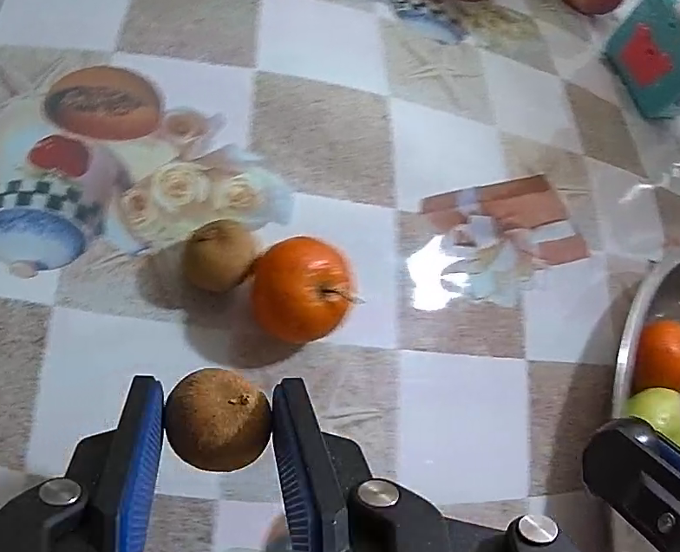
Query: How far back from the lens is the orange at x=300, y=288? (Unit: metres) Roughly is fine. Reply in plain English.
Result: The orange at x=300, y=288 has a depth from the camera of 0.18 m.
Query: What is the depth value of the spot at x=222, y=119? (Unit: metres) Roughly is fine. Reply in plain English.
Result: The depth of the spot at x=222, y=119 is 0.22 m.
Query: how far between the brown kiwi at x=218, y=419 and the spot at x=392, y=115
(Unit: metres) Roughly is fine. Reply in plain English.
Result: The distance of the brown kiwi at x=218, y=419 from the spot at x=392, y=115 is about 0.19 m.
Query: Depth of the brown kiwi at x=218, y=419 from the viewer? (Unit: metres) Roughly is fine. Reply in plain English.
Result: Seen from the camera, the brown kiwi at x=218, y=419 lies at a depth of 0.11 m.
